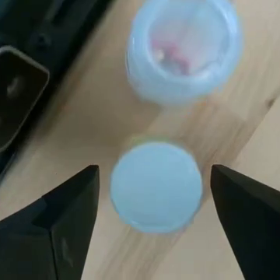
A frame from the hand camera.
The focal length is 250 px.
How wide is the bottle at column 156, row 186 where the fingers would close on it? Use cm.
2.7 cm.

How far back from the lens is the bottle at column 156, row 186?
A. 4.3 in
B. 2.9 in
B

